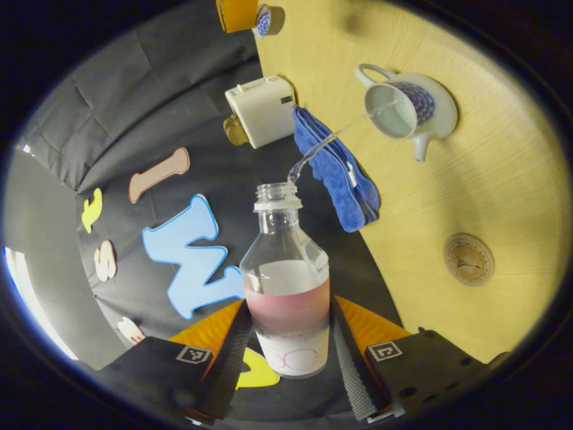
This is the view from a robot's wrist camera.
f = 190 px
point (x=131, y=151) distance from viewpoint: 0.632 m
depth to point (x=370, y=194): 0.403 m
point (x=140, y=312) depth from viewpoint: 0.507 m
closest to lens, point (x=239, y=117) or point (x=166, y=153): point (x=239, y=117)
